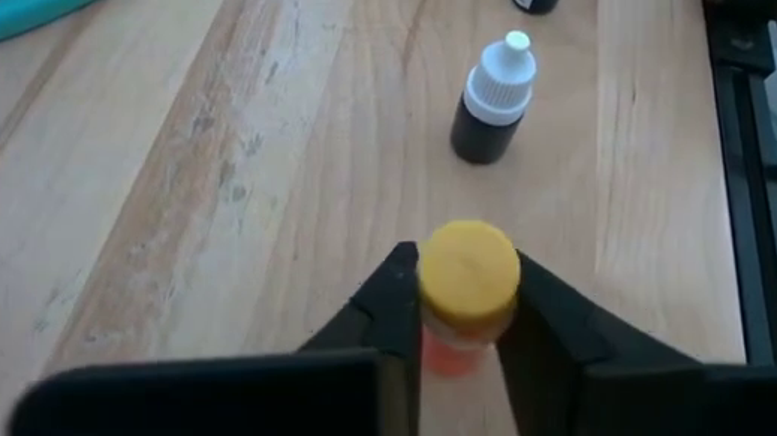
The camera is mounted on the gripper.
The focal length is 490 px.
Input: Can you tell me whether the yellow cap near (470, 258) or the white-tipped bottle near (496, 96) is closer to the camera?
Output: yellow cap
